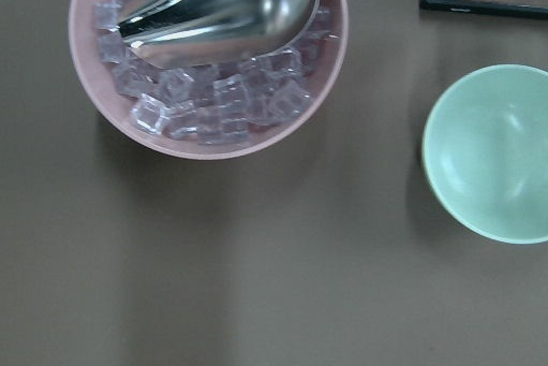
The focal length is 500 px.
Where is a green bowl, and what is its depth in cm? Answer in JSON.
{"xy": [503, 133], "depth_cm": 41.8}
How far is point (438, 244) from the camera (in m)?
0.418
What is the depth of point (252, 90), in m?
0.382
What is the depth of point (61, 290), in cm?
42.6
